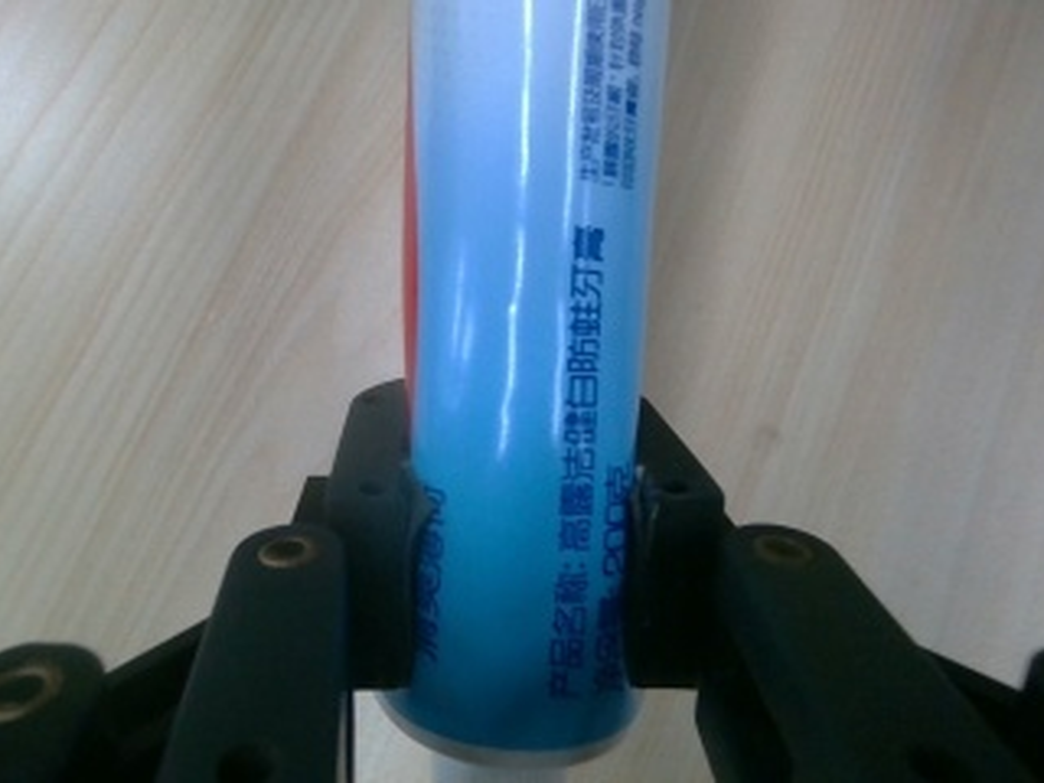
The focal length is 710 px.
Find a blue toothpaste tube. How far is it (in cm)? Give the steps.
Position in the image: (536, 73)
Endpoints: (408, 376), (636, 385)
Size in pixels = sqrt((636 - 408)^2 + (385 - 376)^2) = 228 px
Physical size ≈ 2.6 cm
Distance = focal length * physical size / size in pixels = 710 * 2.6 / 228 = 8.1 cm
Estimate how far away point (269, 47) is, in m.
0.206
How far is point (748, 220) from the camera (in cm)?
17.2
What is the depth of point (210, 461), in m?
0.179
